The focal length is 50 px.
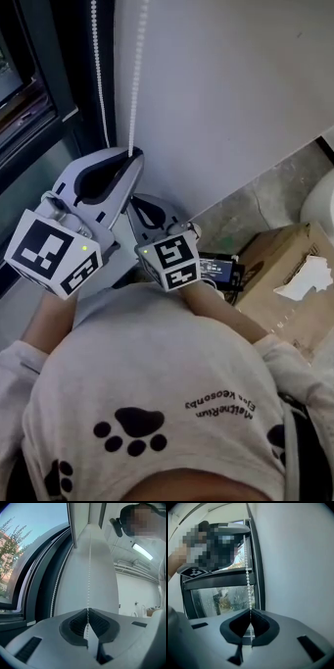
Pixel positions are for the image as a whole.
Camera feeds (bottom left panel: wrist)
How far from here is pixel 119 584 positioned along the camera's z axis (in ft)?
5.74

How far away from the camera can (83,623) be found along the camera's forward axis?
0.09 m

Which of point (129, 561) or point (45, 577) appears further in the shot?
point (129, 561)

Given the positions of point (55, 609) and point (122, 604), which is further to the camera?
point (122, 604)

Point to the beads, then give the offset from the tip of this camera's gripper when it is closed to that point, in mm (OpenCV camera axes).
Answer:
(89, 567), offset (9, -128, 82)

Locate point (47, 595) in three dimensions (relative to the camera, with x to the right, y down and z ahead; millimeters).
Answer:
(-111, 30, 134)

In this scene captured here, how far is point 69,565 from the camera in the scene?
0.657 feet

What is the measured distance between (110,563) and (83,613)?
0.23 meters

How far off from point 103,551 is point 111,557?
2.30 inches

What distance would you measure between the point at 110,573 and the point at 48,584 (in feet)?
0.75

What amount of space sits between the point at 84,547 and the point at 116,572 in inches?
90.77

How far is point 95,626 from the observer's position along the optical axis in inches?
3.05

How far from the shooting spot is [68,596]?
161 millimetres

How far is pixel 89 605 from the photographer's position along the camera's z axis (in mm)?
149

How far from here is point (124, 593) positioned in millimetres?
1611

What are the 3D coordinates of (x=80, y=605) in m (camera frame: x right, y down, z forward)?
(-0.009, 0.062, 0.151)

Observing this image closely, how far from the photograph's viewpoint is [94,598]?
15.5 centimetres

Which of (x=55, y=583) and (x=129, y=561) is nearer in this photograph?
(x=55, y=583)
